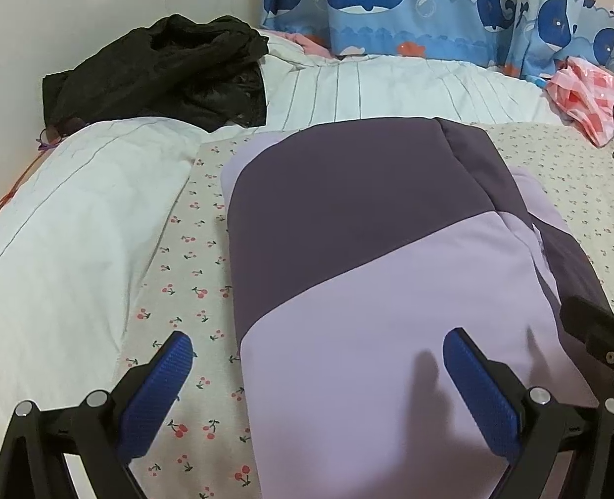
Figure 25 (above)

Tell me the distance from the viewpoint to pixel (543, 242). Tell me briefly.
Roughly 8.0 in from the viewpoint.
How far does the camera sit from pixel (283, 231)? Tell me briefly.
Depth: 7.9 in.
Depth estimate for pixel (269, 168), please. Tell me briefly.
The depth is 9.8 in.
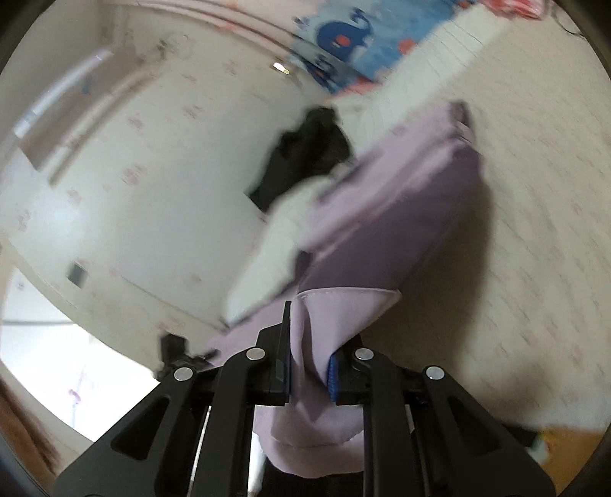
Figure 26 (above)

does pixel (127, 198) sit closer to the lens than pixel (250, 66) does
Yes.
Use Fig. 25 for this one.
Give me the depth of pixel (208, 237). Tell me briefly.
It's 14.6 in away.
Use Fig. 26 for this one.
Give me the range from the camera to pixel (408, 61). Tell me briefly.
Roughly 26.9 in.
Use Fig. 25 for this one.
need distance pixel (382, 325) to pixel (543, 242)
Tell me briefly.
7.2 in or so.
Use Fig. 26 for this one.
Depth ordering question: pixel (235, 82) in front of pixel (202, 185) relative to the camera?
No.
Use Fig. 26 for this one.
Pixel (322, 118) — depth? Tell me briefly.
Roughly 37.1 in.
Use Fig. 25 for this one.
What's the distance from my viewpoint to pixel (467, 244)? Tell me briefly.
Its depth is about 6.0 in.
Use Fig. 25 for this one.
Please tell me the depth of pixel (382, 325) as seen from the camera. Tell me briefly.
Approximately 5.4 in.
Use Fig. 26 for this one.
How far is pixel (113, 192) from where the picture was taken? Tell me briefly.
The depth is 34.0 in.
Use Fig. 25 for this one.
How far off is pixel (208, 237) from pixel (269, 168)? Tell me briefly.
My estimate is 6.4 in.
